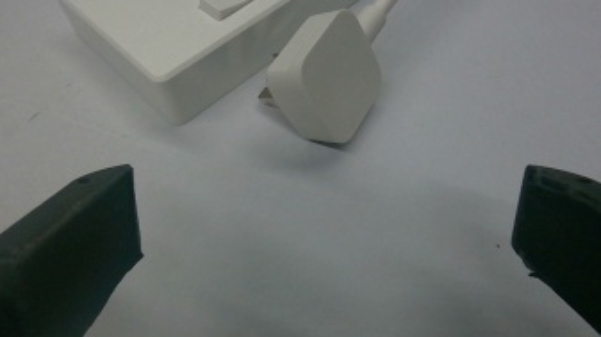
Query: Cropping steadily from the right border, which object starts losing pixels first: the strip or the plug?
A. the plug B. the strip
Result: A
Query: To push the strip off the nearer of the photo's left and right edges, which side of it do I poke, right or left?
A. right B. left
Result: A
